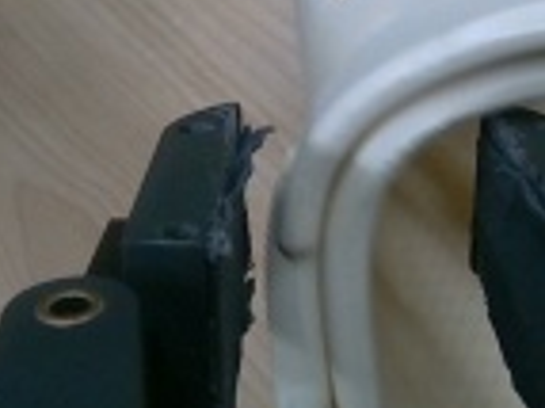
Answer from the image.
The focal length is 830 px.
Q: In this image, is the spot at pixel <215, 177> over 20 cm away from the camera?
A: No.
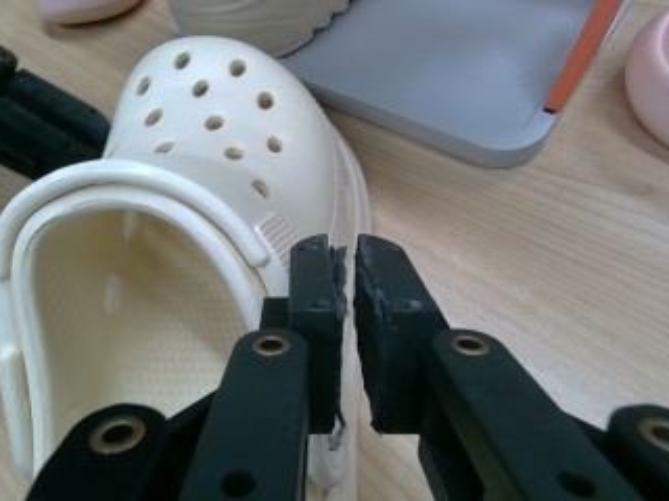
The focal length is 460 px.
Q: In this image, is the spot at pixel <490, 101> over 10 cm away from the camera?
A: Yes.
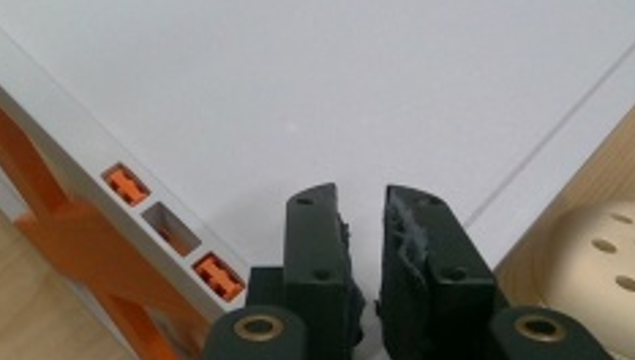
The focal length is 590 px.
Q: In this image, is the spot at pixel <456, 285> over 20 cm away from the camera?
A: No.
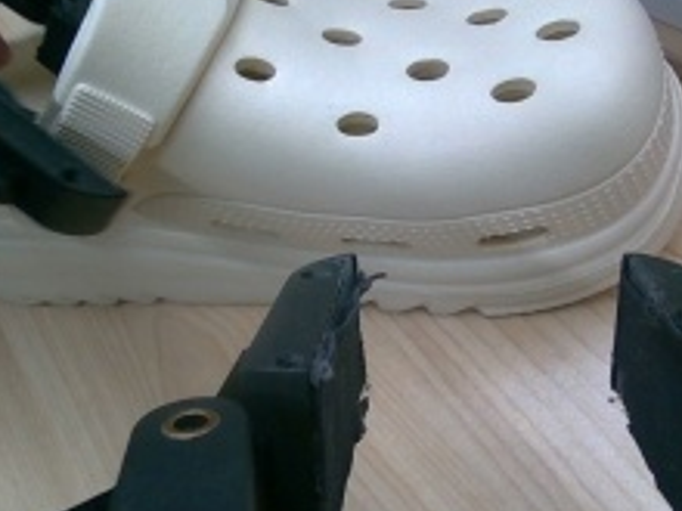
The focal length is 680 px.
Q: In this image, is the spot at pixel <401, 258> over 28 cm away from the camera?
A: No.
